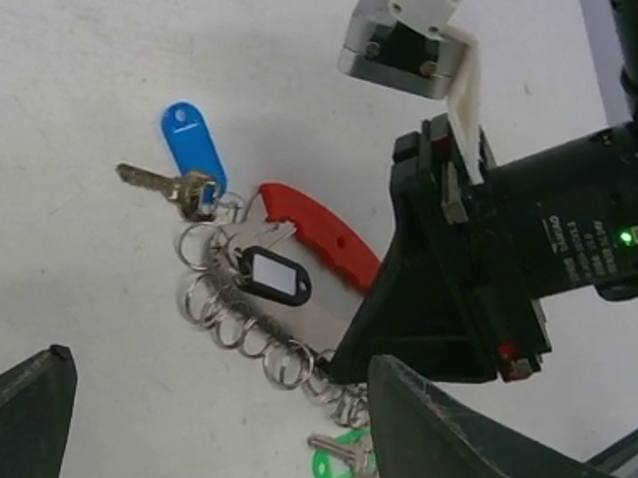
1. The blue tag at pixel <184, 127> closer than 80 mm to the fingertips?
no
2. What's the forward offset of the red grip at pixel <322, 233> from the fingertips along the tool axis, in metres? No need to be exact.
approximately 0.17 m
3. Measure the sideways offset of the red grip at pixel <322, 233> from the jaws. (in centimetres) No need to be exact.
right 5 cm
